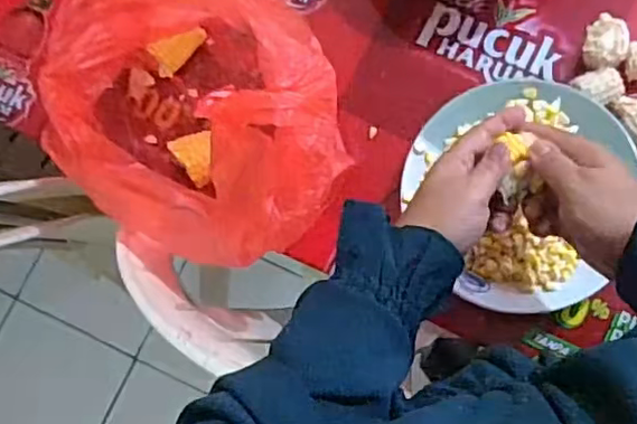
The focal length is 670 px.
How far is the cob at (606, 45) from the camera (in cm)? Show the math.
Opposite edges: (604, 12), (604, 69)
Physical size ≈ 5.2 cm
Size in pixels = 69 - 12 = 57 px
Depth = focal length * physical size / size in pixels = 670 * 5.2 / 57 = 61.1 cm
